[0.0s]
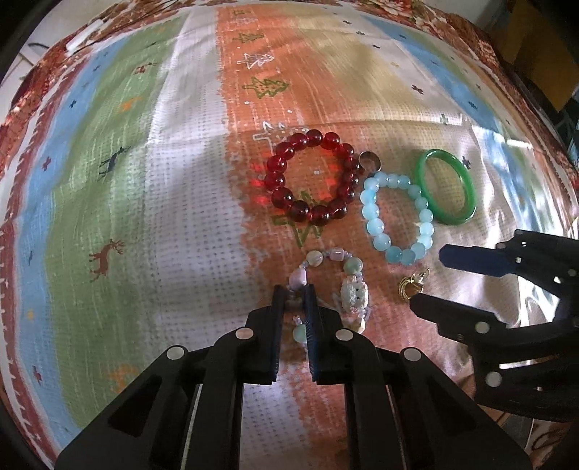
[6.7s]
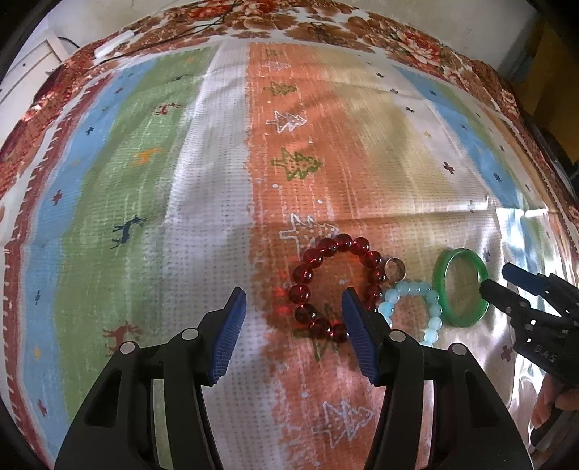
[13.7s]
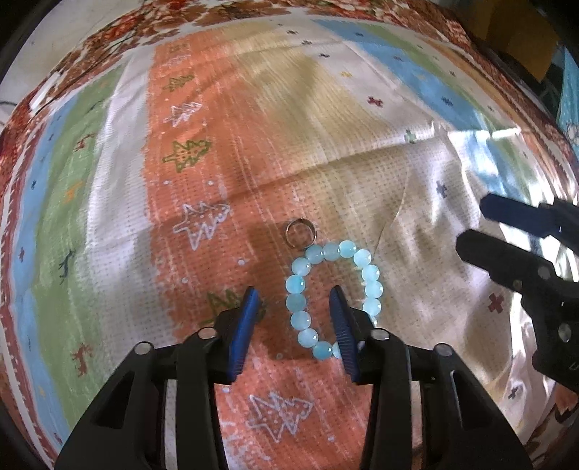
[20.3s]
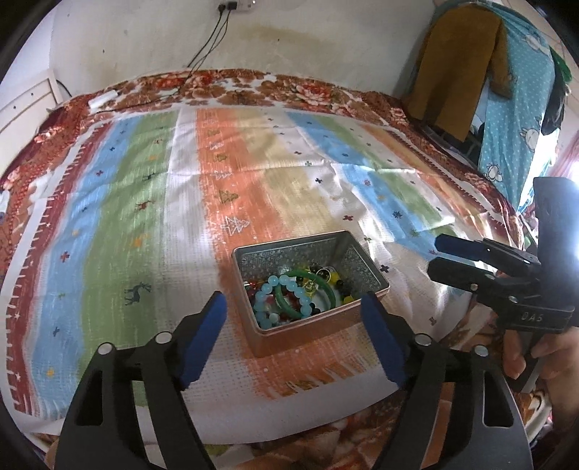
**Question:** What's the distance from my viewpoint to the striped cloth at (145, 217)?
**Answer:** 28.1 centimetres

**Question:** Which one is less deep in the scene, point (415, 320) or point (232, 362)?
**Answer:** Point (232, 362)

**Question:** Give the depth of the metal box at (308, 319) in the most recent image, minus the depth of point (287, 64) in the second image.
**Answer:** -9.9 centimetres

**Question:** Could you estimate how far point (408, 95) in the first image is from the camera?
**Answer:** 19.1 centimetres

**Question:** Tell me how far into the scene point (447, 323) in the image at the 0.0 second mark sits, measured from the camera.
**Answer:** 8.7 centimetres

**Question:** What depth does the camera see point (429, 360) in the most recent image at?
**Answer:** 6.2 centimetres

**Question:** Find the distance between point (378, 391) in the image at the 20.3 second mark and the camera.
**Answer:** 16.2 centimetres

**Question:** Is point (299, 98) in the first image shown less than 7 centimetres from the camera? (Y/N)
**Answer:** N

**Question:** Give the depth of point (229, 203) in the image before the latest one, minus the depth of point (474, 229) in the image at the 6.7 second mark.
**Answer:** -3.4 centimetres

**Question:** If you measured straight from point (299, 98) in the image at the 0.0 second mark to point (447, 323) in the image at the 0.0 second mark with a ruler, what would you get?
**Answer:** 20.1 centimetres

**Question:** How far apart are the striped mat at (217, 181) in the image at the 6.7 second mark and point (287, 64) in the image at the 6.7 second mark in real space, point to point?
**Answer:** 25.2 centimetres

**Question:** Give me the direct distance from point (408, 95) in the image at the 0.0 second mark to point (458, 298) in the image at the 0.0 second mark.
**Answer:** 21.8 centimetres

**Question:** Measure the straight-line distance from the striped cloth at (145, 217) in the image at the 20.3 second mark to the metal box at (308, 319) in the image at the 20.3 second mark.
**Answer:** 27.7 centimetres

